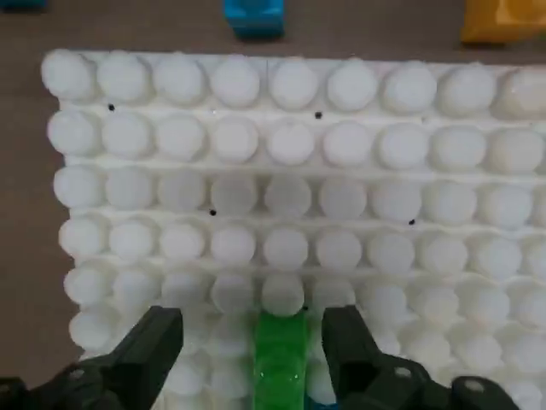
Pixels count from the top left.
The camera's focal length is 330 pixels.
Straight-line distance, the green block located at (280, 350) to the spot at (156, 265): 10 cm.
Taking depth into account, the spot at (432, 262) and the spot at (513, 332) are 8 cm apart.
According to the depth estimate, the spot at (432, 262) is 20 cm from the camera.
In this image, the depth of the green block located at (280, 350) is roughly 18 cm.
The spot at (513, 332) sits 21 cm from the camera.
